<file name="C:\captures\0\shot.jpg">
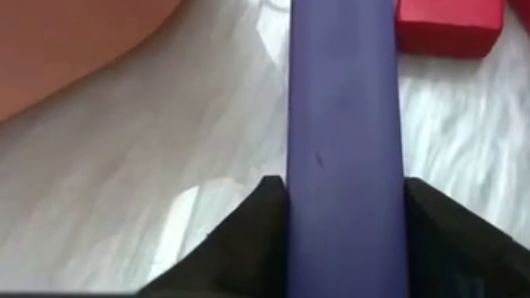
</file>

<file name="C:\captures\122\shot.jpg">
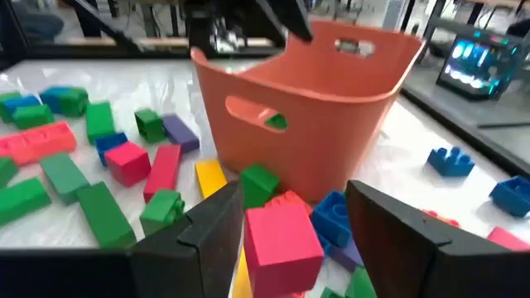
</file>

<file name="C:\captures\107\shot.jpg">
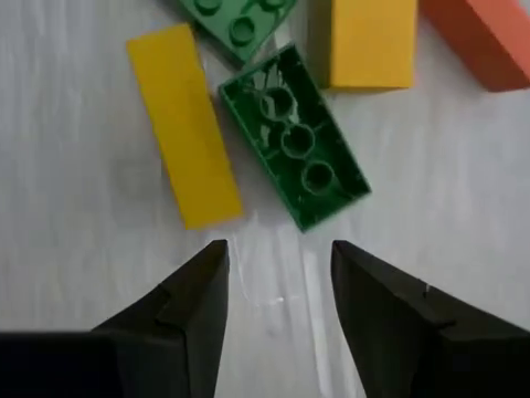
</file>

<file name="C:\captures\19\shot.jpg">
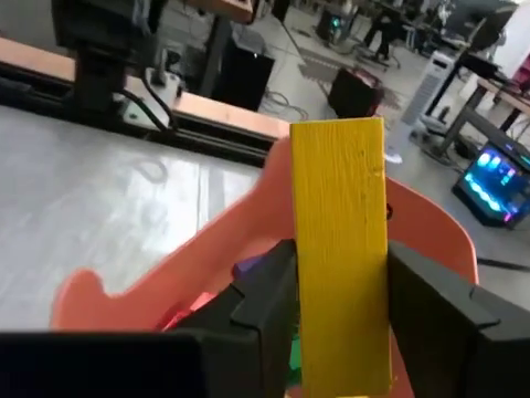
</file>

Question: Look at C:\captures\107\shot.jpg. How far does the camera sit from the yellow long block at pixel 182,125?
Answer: The camera is 5.3 inches from the yellow long block at pixel 182,125.

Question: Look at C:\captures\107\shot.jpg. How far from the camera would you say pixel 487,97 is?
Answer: Roughly 6.5 inches from the viewpoint.

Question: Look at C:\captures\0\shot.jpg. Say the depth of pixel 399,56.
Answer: Pixel 399,56 sits about 4.6 inches away.

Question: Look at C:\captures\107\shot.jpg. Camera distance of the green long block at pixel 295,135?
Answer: Roughly 5.4 inches from the viewpoint.

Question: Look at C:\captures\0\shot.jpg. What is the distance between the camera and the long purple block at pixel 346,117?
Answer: I'd say 3.8 inches.

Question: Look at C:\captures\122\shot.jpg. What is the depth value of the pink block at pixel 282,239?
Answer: The depth is 4.7 inches.

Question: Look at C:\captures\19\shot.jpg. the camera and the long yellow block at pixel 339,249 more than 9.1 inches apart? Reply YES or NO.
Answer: NO

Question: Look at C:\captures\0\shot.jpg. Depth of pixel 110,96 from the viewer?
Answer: That's 4.8 inches.

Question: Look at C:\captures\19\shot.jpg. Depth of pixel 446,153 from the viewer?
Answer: The camera is 141.6 inches from pixel 446,153.

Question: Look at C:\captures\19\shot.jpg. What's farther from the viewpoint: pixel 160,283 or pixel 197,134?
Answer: That's pixel 197,134.

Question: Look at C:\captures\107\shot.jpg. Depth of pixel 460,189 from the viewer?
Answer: Estimated at 6.8 inches.

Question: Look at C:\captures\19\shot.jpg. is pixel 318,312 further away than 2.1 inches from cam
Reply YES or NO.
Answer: YES

